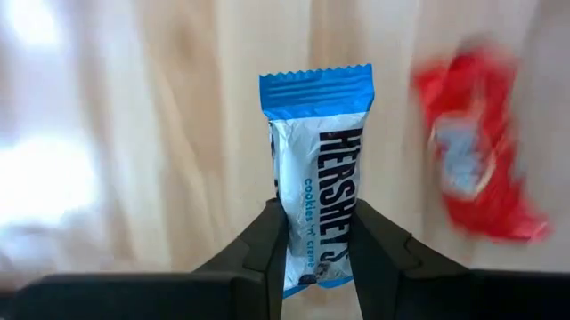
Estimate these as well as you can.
Looking at this photo, is the blue-and-white bar at [320, 179] farther from the camera than the red wrapper at [476, 151]?

No.

When you look at this picture and think about how far things are from the camera, which would you say is nearer, the surface at [224, 69] or the surface at [78, 255]?

The surface at [224, 69].

which is nearer, the surface at [221, 150] or the surface at [238, 17]

The surface at [238, 17].

